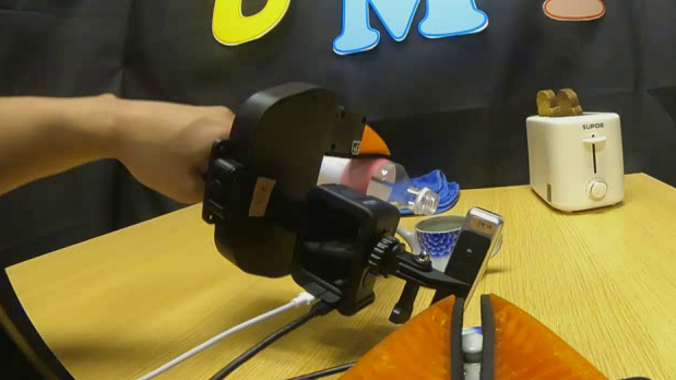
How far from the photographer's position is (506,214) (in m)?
0.515

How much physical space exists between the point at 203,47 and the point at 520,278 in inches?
37.96

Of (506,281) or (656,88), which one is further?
(656,88)

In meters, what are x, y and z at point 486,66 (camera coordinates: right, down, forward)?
(0.295, -0.292, 0.629)

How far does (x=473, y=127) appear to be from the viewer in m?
0.676

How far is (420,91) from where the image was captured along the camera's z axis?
698 mm

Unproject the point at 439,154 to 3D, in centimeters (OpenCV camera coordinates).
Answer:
(21.7, -8.6, 72.2)

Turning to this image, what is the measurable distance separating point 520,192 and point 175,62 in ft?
3.303

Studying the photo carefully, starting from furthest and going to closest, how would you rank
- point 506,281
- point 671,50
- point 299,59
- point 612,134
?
point 299,59 → point 671,50 → point 612,134 → point 506,281

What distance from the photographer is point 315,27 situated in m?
0.756

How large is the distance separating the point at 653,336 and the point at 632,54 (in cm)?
70.5

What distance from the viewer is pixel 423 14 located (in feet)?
2.140

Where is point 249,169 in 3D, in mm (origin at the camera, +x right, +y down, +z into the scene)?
(-46, -10, 176)

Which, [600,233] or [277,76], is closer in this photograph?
[600,233]

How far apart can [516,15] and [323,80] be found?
1.516 feet

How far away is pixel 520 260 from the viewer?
1.133 feet

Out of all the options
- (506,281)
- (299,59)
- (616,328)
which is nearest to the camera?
(616,328)

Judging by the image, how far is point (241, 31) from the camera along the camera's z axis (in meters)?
0.827

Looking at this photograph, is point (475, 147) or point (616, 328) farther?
point (475, 147)

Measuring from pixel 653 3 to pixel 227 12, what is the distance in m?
1.083

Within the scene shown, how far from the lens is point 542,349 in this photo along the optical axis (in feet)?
0.288

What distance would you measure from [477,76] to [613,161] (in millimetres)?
359

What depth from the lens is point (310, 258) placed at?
0.668ft
